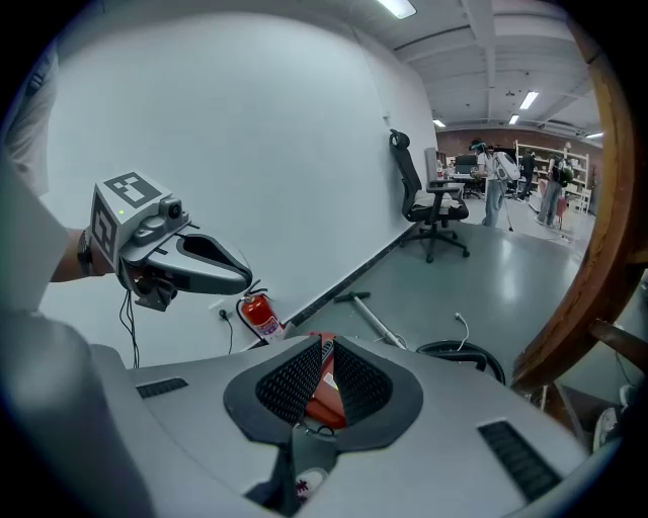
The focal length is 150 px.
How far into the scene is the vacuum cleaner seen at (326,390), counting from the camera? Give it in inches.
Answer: about 11 in
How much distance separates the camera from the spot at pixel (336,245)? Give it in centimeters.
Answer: about 104 cm
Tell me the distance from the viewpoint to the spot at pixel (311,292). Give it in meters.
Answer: about 1.01 m
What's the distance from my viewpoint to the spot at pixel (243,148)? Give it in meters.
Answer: about 0.56 m
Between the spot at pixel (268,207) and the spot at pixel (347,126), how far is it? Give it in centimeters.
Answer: about 80 cm
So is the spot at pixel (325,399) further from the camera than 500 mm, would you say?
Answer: nope
